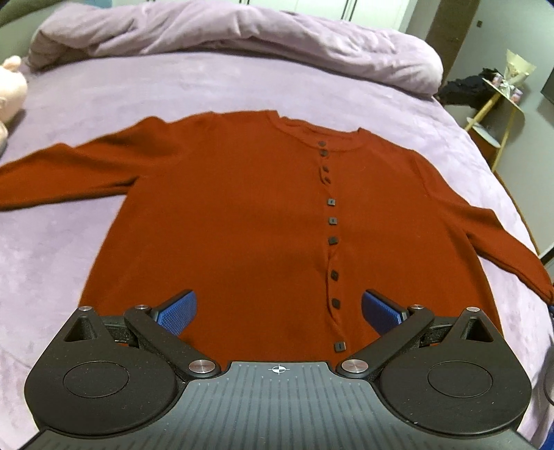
Estimate how far from the lens pixel x=174, y=202 is. Measure in cm. 27.6 cm.
Which of pixel x=265, y=219 and pixel x=252, y=319 is the camera farther from? Pixel x=265, y=219.
How far away does pixel x=456, y=168 sit from the point where this was shot, in cm? 47.6 cm.
Pixel x=85, y=157 is how far from the camera, in cm? 28.8 cm.
Note to self: check how much farther pixel x=97, y=144 is from the camera than pixel x=62, y=241. Measure in cm. 9.3 cm.
Taking depth into account, what's the distance between pixel x=252, y=319 and pixel x=265, y=219, in cm? 11.2 cm.
